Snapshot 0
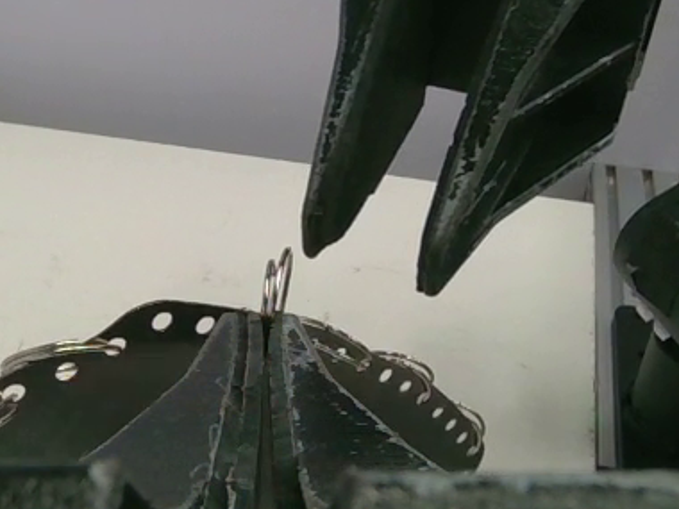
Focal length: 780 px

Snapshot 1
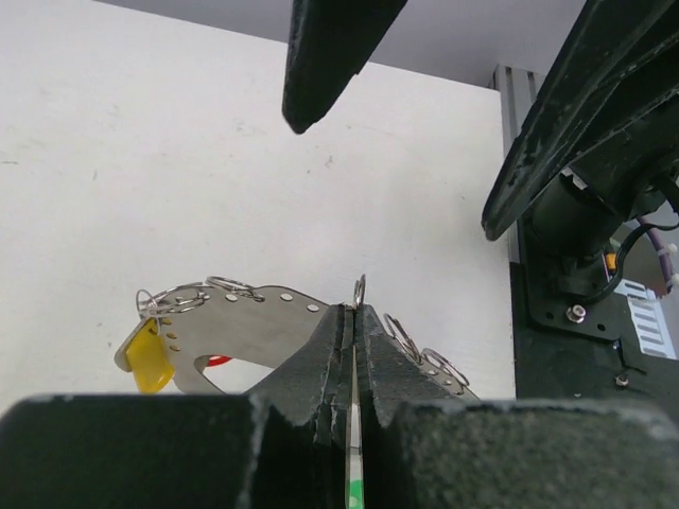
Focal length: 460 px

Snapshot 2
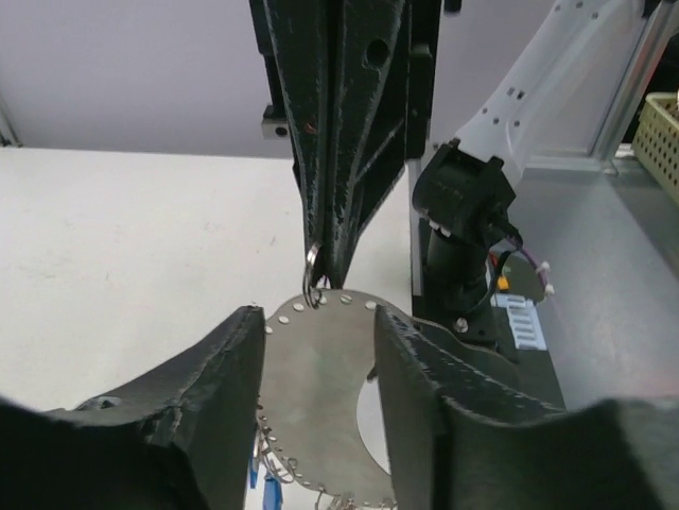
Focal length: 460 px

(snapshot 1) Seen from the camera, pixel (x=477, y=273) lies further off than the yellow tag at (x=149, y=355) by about 6.9 in.
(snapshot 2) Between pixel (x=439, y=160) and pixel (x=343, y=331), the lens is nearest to pixel (x=343, y=331).
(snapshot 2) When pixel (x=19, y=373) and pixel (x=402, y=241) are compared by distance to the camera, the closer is pixel (x=19, y=373).
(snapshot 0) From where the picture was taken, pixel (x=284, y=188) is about 24.6 in away.
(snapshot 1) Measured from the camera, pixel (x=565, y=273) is 14.0 in away.
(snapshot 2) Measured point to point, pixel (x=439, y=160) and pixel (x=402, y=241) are 5.7 in apart.
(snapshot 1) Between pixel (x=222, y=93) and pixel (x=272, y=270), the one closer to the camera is pixel (x=272, y=270).
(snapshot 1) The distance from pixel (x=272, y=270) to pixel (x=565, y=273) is 9.0 in.
